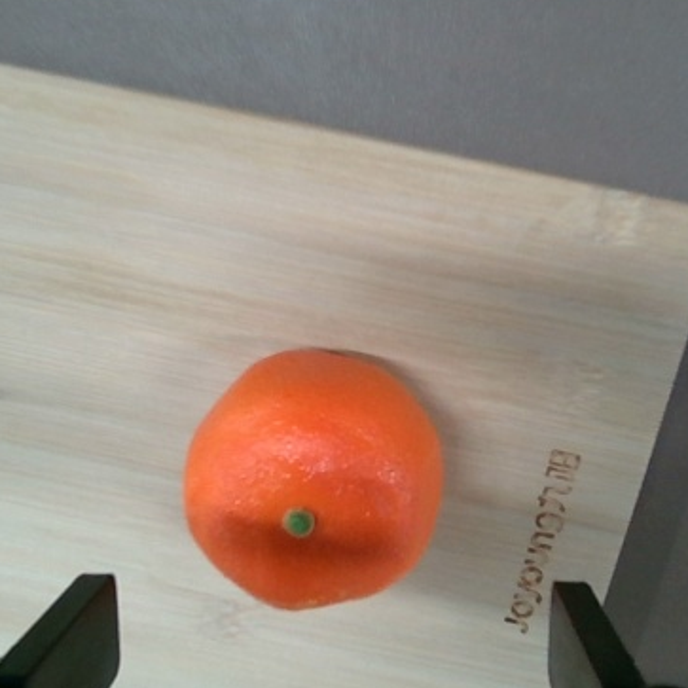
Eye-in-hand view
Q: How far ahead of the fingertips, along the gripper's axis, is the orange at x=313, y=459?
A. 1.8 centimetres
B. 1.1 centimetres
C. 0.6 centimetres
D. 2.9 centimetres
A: D. 2.9 centimetres
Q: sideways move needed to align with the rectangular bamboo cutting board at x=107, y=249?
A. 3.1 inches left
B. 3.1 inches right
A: A. 3.1 inches left
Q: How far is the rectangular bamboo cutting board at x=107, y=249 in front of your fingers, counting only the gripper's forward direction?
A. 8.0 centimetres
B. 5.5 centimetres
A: A. 8.0 centimetres
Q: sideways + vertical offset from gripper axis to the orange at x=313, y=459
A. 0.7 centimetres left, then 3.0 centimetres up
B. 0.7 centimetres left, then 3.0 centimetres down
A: A. 0.7 centimetres left, then 3.0 centimetres up
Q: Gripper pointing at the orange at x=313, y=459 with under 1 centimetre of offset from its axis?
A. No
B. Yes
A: A. No
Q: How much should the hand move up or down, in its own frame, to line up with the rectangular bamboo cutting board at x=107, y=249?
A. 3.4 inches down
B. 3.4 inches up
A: B. 3.4 inches up
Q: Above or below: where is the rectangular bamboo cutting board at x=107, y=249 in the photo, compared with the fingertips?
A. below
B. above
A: B. above
